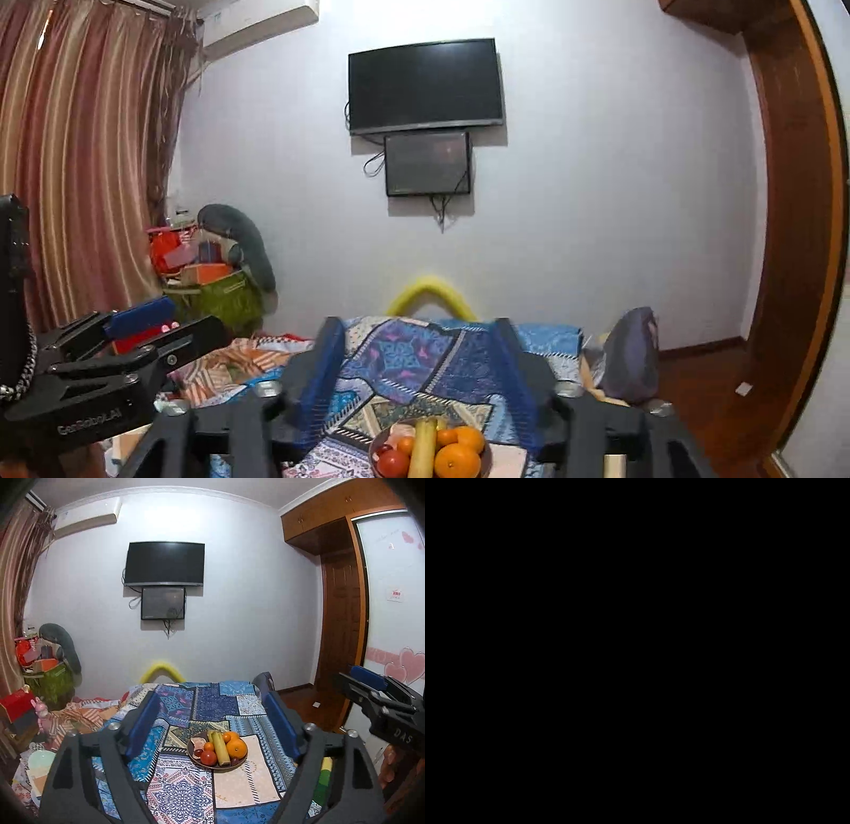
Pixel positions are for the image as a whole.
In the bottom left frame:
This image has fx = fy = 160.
Looking through the camera, the yellow-green banana near (221, 747) is about 15.9 inches away.
The distance from the camera to the TV near (165, 563) exceeds that to the patchwork cloth near (239, 779) by 36.3 inches.
Looking through the camera, the round brown plate near (190, 753) is about 16.3 inches away.
The range from the camera to the spot at (78, 631) is 46.5 inches.
From the viewpoint of this photo, the wooden door near (340, 616) is 63.3 inches away.
The distance separating the patchwork cloth near (239, 779) and the yellow-green banana near (221, 747) is roughly 4.4 inches.
The red tomato near (208, 757) is at a depth of 14.9 inches.
Given the spot at (151, 592) and the spot at (85, 718), the farther one from the lens is the spot at (151, 592).
